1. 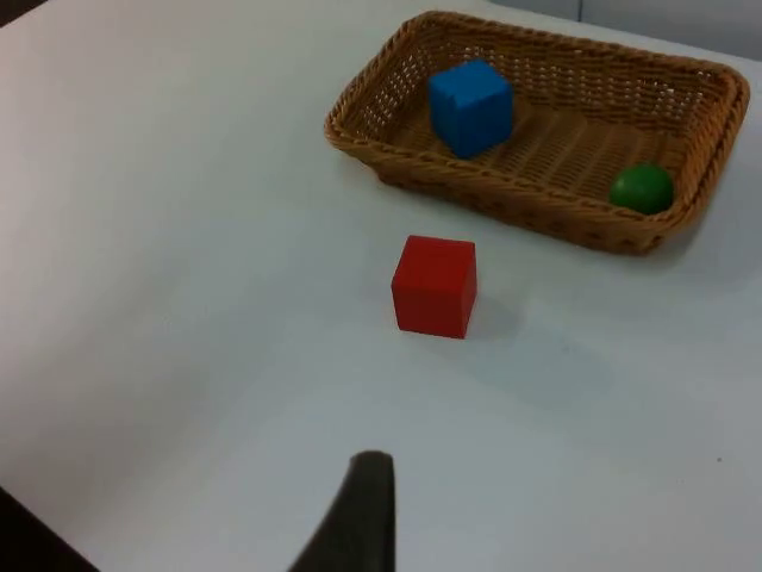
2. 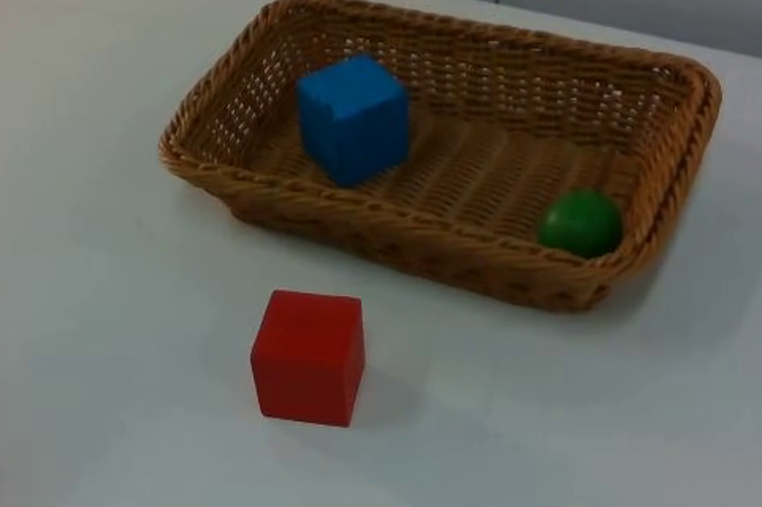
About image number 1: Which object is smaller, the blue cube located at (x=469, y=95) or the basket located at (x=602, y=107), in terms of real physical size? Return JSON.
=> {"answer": "blue cube"}
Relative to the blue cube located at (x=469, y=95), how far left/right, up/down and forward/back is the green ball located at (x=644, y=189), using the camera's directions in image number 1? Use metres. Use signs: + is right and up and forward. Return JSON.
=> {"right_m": 0.112, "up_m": -0.084, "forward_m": -0.066}
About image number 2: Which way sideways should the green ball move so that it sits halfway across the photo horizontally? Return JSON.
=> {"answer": "left"}
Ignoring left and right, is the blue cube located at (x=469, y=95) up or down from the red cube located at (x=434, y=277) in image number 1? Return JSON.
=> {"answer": "up"}
